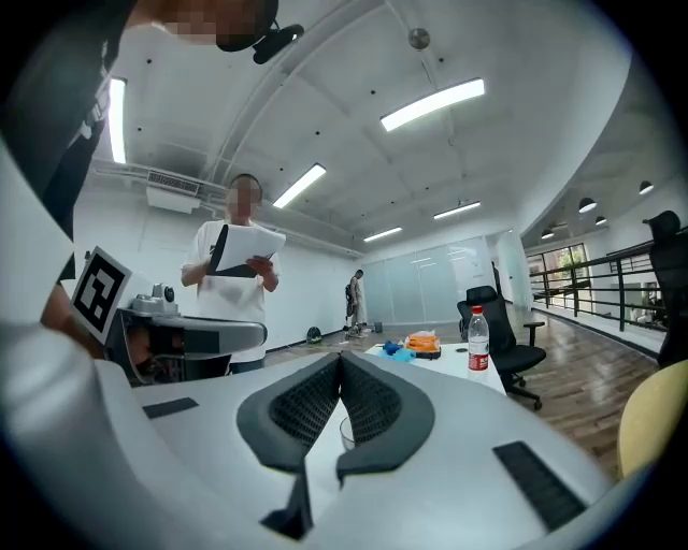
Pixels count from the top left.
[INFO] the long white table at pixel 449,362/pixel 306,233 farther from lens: Pixel 306,233.
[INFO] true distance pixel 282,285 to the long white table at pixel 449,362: 401 cm.
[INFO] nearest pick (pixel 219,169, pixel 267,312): Pixel 219,169.
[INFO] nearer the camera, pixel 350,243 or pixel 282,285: Pixel 282,285.
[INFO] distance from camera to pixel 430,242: 496 cm.
